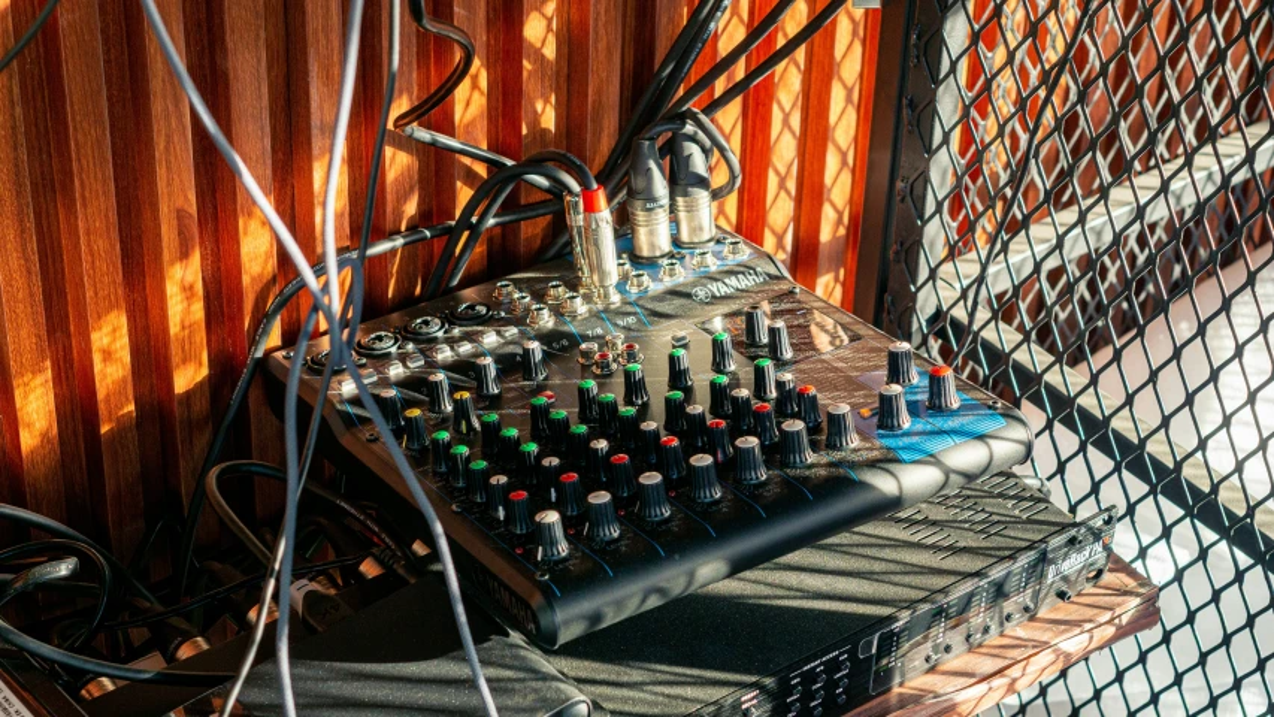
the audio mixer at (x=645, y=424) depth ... 886 millimetres
